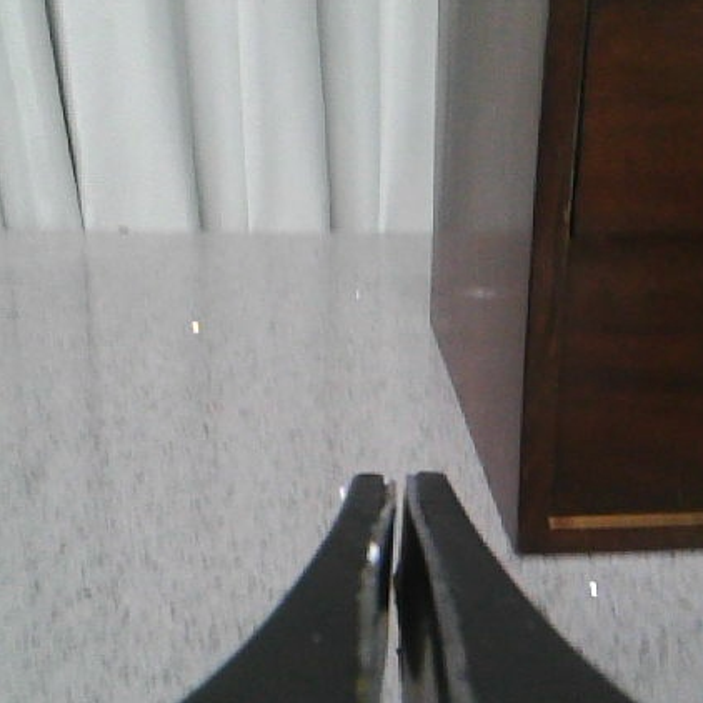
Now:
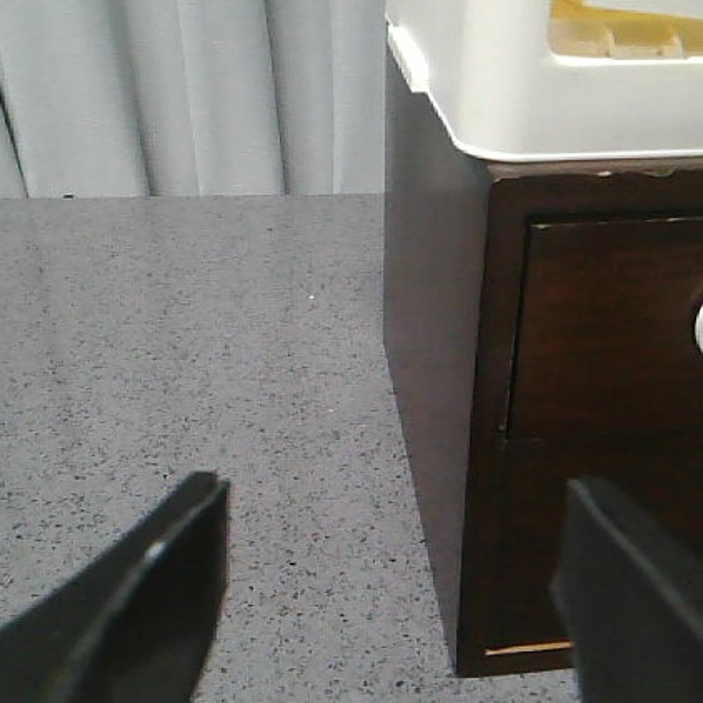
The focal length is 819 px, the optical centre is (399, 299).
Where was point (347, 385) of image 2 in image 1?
[393, 351]
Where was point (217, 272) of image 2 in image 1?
[263, 277]
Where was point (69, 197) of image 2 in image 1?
[123, 230]
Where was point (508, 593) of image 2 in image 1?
[574, 441]
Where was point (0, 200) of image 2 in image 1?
[58, 232]
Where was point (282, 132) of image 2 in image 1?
[330, 168]
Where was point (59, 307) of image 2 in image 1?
[107, 298]
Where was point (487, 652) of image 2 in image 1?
[551, 522]
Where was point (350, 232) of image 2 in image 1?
[395, 253]
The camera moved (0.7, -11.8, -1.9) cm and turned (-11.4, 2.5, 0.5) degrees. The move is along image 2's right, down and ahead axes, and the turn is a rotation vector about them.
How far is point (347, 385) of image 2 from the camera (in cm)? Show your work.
Same point in image 1: (393, 351)
Lens distortion: small
With the camera's turn undone = (393, 351) rotated by (11.4, -2.5, -0.5) degrees = (357, 187)
Shift in y = 187 - 385 = -198 px
Pixels from centre = 187 - 299 = -112 px
Depth = (focal length × move down - pixels from centre × move ahead) / shift = (819 × (-11.8) - (-112) × (-1.9)) / (-198) = (-9664.2 - 212.8) / (-198) = -9877 / (-198) = 49.9 cm
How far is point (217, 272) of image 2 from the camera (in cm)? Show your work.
Same point in image 1: (263, 277)
Lens distortion: small
With the camera's turn undone = (263, 277) rotated by (11.4, -2.5, -0.5) degrees = (221, 111)
Shift in y = 111 - 272 = -161 px
Pixels from centre = 111 - 299 = -188 px
Depth = (focal length × move down - pixels from centre × move ahead) / shift = (819 × (-11.8) - (-188) × (-1.9)) / (-161) = (-9664.2 - 357.2) / (-161) = -10021.4 / (-161) = 62.2 cm
